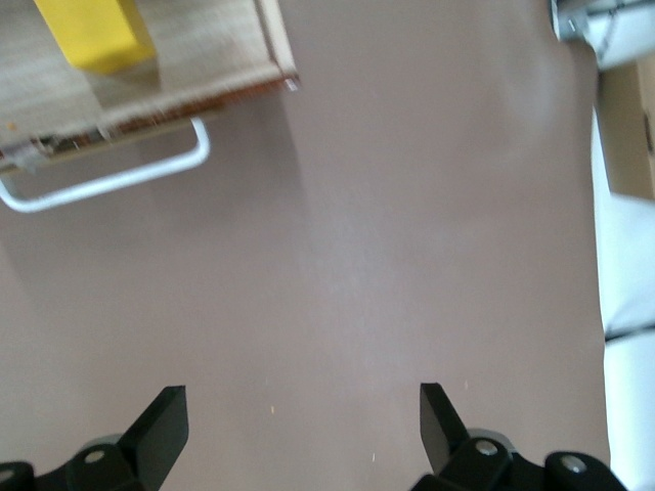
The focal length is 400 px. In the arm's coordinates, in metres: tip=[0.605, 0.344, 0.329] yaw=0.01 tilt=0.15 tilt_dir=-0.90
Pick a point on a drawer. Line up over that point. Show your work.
Drawer: pixel (195, 61)
Spot straight below the gripper: (292, 233)
Offset right in the image ≈ -0.073 m
Offset up in the image ≈ 0.170 m
Image right, in the arm's axes = (cos(yaw), sin(yaw)) = (cos(0.01), sin(0.01)) = (1.000, 0.010)
Image up, in the arm's axes = (-sin(yaw), cos(yaw)) = (-0.010, 1.000)
Move = offset right * image right + offset up * image up = -0.073 * (1.000, 0.010) + 0.170 * (-0.010, 1.000) = (-0.075, 0.169) m
Target = tip + move = (0.605, 0.344) + (-0.075, 0.169) = (0.530, 0.513) m
Distance to move = sqrt((-0.075)^2 + 0.169^2) = 0.185 m
Lined up already (within 0.02 m)? 0.185 >= 0.02, so no
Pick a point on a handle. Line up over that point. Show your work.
Handle: pixel (114, 179)
Spot straight below the gripper: (292, 233)
Offset right in the image ≈ -0.151 m
Offset up in the image ≈ 0.077 m
Image right, in the arm's axes = (cos(yaw), sin(yaw)) = (cos(0.01), sin(0.01)) = (1.000, 0.010)
Image up, in the arm's axes = (-sin(yaw), cos(yaw)) = (-0.010, 1.000)
Move = offset right * image right + offset up * image up = -0.151 * (1.000, 0.010) + 0.077 * (-0.010, 1.000) = (-0.152, 0.075) m
Target = tip + move = (0.605, 0.344) + (-0.152, 0.075) = (0.453, 0.419) m
Distance to move = sqrt((-0.152)^2 + 0.075^2) = 0.169 m
Lined up already (within 0.02 m)? 0.169 >= 0.02, so no
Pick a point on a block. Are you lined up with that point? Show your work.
Block: pixel (97, 35)
Spot straight below the gripper: (292, 233)
Offset right in the image ≈ -0.126 m
Offset up in the image ≈ 0.175 m
Image right, in the arm's axes = (cos(yaw), sin(yaw)) = (cos(0.01), sin(0.01)) = (1.000, 0.010)
Image up, in the arm's axes = (-sin(yaw), cos(yaw)) = (-0.010, 1.000)
Move = offset right * image right + offset up * image up = -0.126 * (1.000, 0.010) + 0.175 * (-0.010, 1.000) = (-0.128, 0.174) m
Target = tip + move = (0.605, 0.344) + (-0.128, 0.174) = (0.477, 0.518) m
Distance to move = sqrt((-0.128)^2 + 0.174^2) = 0.216 m
Lined up (within 0.02 m)? 0.216 >= 0.02, so no
